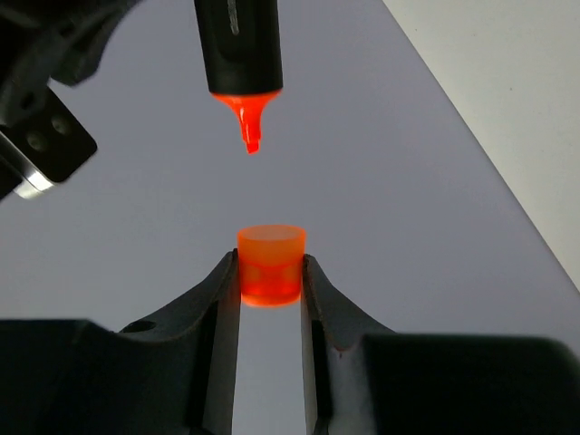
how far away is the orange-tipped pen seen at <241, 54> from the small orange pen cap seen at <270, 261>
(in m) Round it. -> roughly 0.07 metres
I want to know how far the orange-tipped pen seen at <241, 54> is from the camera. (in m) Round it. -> roughly 0.12 metres
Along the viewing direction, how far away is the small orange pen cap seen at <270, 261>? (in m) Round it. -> roughly 0.14 metres
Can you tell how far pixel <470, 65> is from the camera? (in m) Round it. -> roughly 0.48 metres
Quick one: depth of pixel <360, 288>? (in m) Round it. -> roughly 0.62 metres
